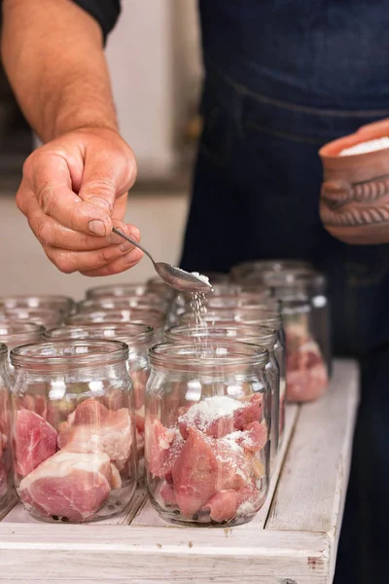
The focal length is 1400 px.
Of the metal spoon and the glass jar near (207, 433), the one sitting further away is the metal spoon.
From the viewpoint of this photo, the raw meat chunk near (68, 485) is thirty-seven inches away.
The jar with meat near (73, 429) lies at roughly thirty-eight inches from the camera.
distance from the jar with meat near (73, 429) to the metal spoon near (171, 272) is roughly seven inches
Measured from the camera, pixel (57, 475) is thirty-seven inches away.
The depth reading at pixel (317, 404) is fifty-one inches.
